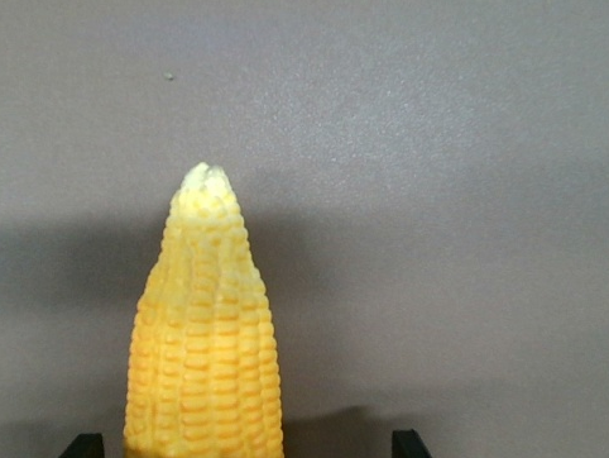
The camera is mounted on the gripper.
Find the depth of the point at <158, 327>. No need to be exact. 12 cm.
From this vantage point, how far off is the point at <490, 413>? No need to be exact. 16 cm.
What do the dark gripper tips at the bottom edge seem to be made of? Black plastic or rubber
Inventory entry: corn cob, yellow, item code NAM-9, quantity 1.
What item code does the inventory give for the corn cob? The item code for the corn cob is NAM-9.
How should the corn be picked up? Gently, by its sides
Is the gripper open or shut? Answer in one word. Open
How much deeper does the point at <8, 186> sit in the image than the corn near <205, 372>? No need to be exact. 3 cm.
